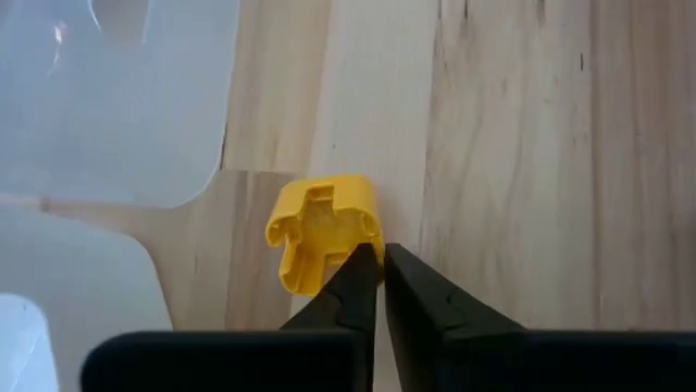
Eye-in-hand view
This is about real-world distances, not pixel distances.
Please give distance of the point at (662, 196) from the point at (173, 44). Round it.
Best guess: 20 centimeters.
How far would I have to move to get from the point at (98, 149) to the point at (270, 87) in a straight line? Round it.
~9 centimeters
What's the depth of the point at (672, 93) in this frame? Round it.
Depth: 11 centimeters.
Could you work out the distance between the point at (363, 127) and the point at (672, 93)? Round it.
Looks like 10 centimeters.
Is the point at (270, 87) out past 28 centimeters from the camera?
No
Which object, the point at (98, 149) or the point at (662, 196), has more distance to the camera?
Looks like the point at (98, 149).
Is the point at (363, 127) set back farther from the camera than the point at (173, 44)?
No
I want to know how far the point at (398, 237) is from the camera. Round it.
Somewhere near 12 centimeters.
